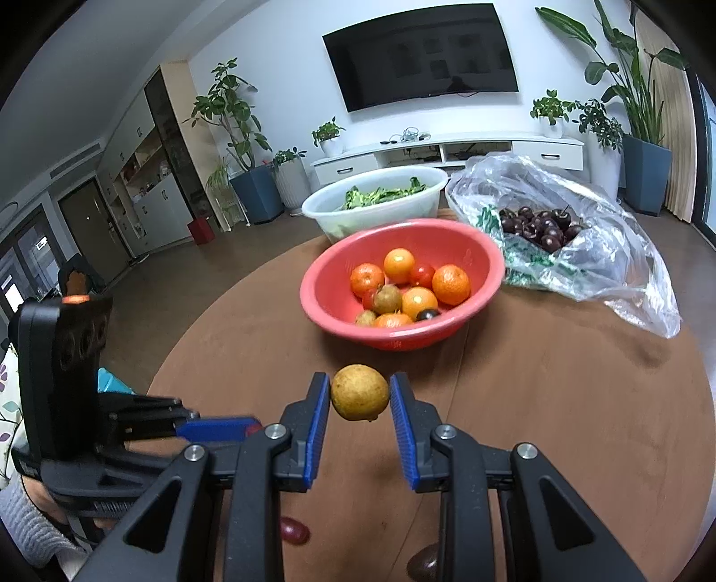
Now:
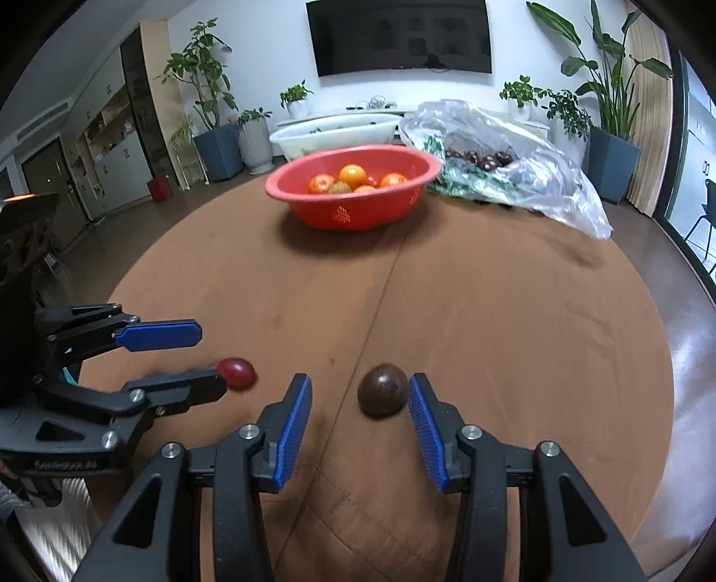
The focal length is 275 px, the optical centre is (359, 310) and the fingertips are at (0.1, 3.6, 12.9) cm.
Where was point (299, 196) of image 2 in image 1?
[342, 325]
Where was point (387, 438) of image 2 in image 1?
out of view
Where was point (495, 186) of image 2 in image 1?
[562, 275]
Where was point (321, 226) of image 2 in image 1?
[369, 345]
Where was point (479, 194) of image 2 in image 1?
[544, 286]
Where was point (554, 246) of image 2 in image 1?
[621, 343]
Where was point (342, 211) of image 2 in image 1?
[396, 342]
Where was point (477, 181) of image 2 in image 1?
[543, 271]
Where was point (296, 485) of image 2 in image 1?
out of view
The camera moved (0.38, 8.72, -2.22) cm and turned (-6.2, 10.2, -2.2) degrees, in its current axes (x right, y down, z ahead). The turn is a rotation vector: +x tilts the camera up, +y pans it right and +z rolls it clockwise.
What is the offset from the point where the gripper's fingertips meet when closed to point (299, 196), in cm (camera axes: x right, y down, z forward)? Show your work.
Same point in image 1: (342, 325)
Lens distortion: too large to triangulate
Estimated depth: about 22.0 cm
Right of the camera: about -5.2 cm
Down from the camera: about -9.9 cm
From the fingertips = (right, down, depth) - fingertips = (-5.2, -9.9, 22.0) - (0.1, 3.6, 12.9) = (-5.3, -13.5, 9.1) cm
Is that point where the fingertips would close? no
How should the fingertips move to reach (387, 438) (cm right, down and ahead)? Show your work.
Same point in image 1: out of view, so can't triangulate
Estimated depth: about 13.2 cm
Right of the camera: about 1.5 cm
Down from the camera: about 6.7 cm
From the fingertips = (right, down, depth) - fingertips = (1.5, 6.7, 13.2) - (0.1, 3.6, 12.9) = (1.4, 3.1, 0.3) cm
Is that point where the fingertips would close? no
